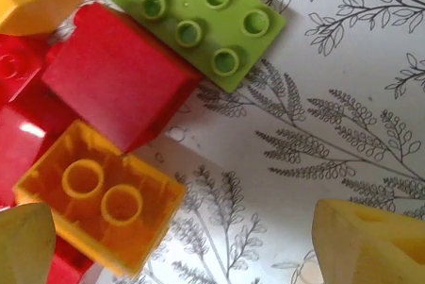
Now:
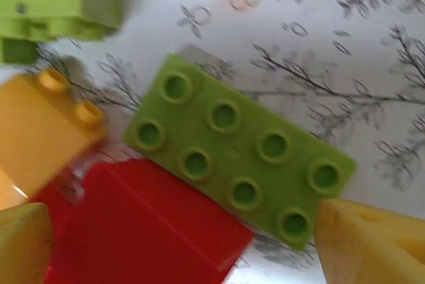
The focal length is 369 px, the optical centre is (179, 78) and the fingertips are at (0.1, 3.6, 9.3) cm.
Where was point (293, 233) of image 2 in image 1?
[223, 69]
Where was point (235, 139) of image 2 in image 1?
out of view
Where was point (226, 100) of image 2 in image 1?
out of view
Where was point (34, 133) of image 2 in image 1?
out of view
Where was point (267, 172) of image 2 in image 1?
[209, 17]
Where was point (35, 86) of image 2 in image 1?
out of view
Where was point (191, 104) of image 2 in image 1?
out of view
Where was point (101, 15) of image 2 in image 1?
out of view
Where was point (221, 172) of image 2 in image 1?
[172, 15]
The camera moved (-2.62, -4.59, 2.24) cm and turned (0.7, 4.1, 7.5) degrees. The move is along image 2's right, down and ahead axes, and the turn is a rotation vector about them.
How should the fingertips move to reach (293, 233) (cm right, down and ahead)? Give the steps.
Match in image 1: (223, 69)
Lens distortion: small
Corrected for the turn = (223, 69) rotated by (-0.7, -4.1, -7.5) degrees = (195, 70)
Disparity in y = 70 - 233 = -163 px
Pixels from centre = 70 - 78 = -8 px
Depth = (focal length * move down - pixels from centre * move ahead) / disparity = (369 * (-4.59) - (-8) * 2.24) / (-163) = (-1693.71 - (-17.92)) / (-163) = -1675.79 / (-163) = 10.3 cm
Right of the camera = (x - centre x) * depth / focal length = (293 - 179) * 10.3 / 369 = 3.2 cm
Down from the camera = (y - centre y) * depth / focal length = (233 - 78) * 10.3 / 369 = 4.3 cm
From the fingertips = (right, down, depth) - fingertips = (3.2, 4.3, 10.3) - (0.1, 3.6, 9.3) = (3.1, 0.7, 1.0) cm
Between the fingers? maybe
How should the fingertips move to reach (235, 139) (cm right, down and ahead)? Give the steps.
Match in image 1: out of view, so can't triangulate
Depth by eye ~ 10.7 cm
Right of the camera = (x - centre x) * depth / focal length = (235 - 179) * 10.7 / 369 = 1.6 cm
Down from the camera = (y - centre y) * depth / focal length = (139 - 78) * 10.7 / 369 = 1.8 cm
From the fingertips = (right, down, depth) - fingertips = (1.6, 1.8, 10.7) - (0.1, 3.6, 9.3) = (1.5, -1.8, 1.4) cm
Between the fingers? no
